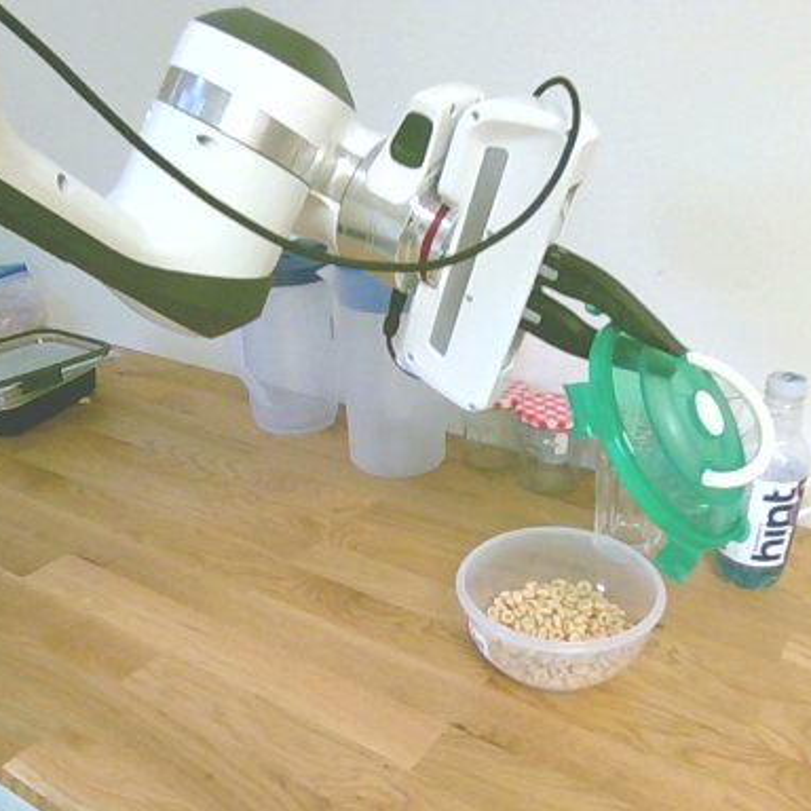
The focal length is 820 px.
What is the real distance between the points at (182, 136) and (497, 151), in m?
0.17
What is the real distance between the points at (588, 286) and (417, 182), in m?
0.12
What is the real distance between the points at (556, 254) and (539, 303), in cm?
3.2
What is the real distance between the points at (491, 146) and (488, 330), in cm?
11.0
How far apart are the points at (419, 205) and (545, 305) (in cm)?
9.8
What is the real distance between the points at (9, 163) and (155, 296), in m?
0.10
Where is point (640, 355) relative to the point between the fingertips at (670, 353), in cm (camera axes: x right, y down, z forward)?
-1.8, 0.2, -0.2
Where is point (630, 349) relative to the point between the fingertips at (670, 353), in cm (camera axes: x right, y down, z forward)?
-2.5, -0.2, -0.1
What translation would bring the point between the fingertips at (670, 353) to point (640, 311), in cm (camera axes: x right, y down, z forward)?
-1.8, -2.5, -0.2
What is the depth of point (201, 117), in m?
0.42
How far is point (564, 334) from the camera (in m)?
0.51
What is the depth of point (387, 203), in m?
0.49
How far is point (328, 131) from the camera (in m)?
0.47
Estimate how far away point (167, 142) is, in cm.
43.2
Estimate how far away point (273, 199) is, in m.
0.45
